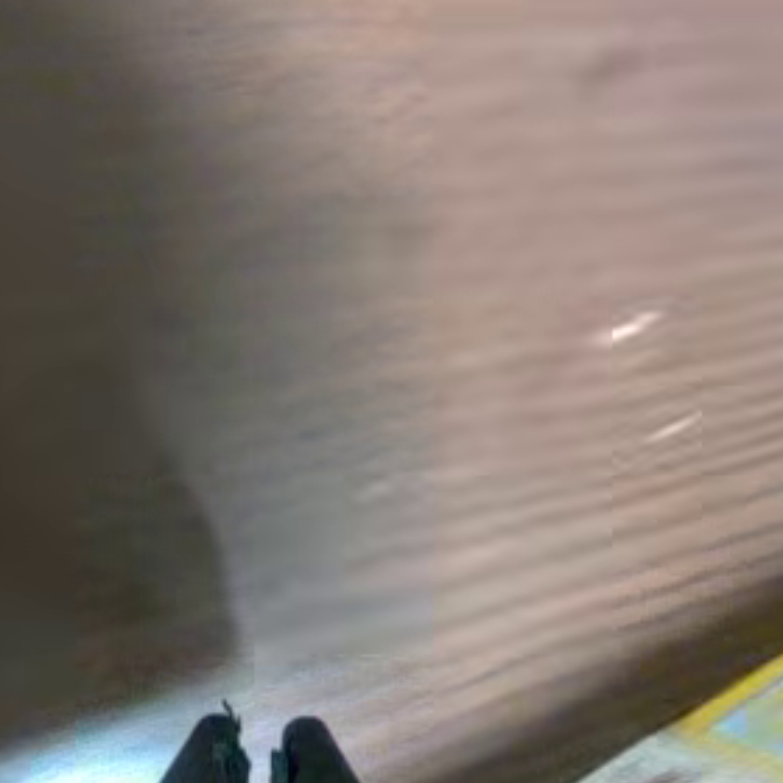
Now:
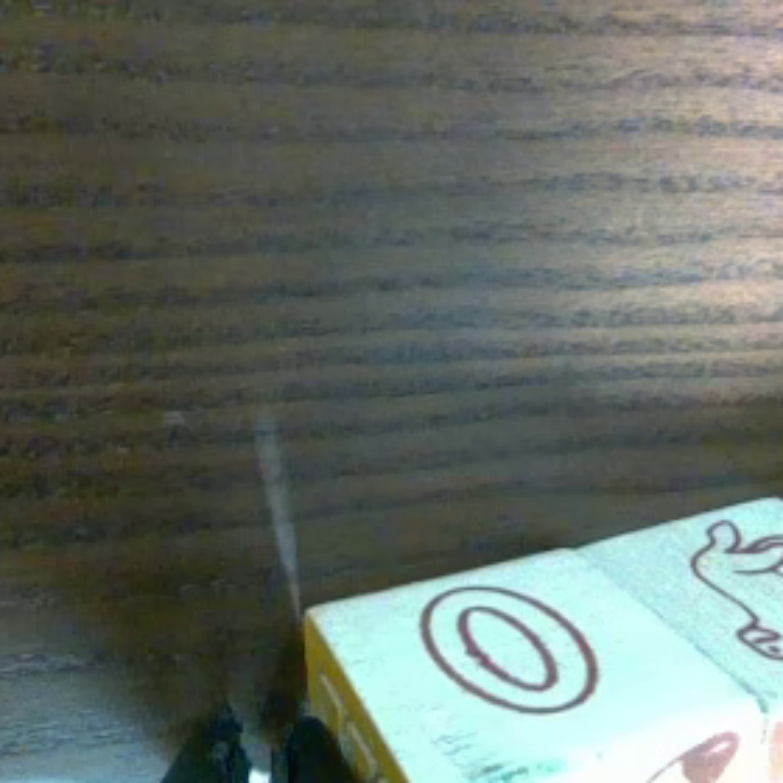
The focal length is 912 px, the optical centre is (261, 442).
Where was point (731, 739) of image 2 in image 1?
out of view
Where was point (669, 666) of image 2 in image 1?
out of view
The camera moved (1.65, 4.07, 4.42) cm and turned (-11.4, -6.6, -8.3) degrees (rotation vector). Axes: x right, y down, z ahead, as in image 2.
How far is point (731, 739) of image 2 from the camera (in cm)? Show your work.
In image 1: out of view, so can't triangulate
Estimated depth ≈ 8.0 cm
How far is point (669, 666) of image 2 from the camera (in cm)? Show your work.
In image 1: out of view, so can't triangulate
Estimated depth ≈ 8.4 cm
